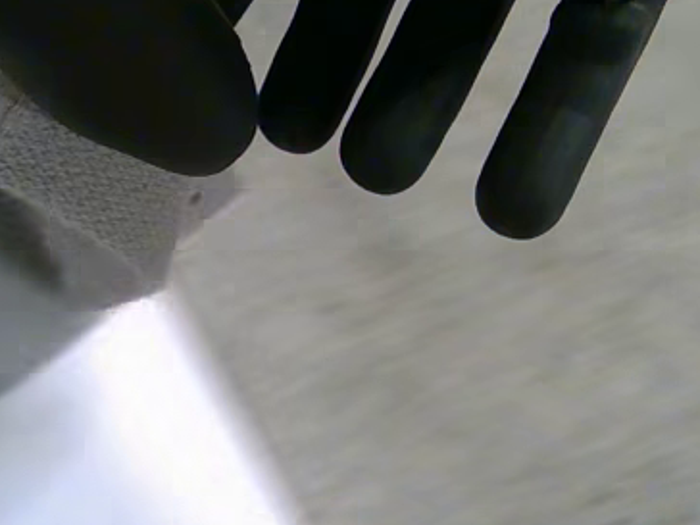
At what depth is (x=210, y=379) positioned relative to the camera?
54.4cm

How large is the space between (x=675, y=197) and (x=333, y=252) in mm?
234

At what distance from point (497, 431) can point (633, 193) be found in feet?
0.630

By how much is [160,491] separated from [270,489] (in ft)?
0.523

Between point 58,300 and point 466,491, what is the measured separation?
1.080ft

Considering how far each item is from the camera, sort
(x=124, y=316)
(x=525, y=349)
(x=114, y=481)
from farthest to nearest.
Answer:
(x=525, y=349) > (x=124, y=316) > (x=114, y=481)

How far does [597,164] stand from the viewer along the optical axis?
0.523 m

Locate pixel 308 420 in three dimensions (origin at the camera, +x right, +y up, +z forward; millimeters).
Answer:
(-32, -117, 573)

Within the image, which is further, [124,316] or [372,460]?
[372,460]

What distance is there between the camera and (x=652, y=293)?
534 mm

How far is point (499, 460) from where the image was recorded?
0.564 meters

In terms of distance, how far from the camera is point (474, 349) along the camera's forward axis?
1.812 ft

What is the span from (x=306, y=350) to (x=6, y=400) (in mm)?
272

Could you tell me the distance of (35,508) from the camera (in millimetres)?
305

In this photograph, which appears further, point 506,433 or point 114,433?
point 506,433

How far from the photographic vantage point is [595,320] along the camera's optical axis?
0.541 meters

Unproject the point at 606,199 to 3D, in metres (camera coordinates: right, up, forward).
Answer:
(0.173, 0.044, 0.526)

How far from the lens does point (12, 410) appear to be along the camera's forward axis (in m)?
0.319

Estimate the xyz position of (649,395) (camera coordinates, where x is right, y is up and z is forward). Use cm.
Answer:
(20.5, -9.1, 54.6)

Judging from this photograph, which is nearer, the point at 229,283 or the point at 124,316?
the point at 124,316

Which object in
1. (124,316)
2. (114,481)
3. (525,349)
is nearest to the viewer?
(114,481)

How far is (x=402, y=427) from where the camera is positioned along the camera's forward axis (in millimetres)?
567

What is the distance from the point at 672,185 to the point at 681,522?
236mm
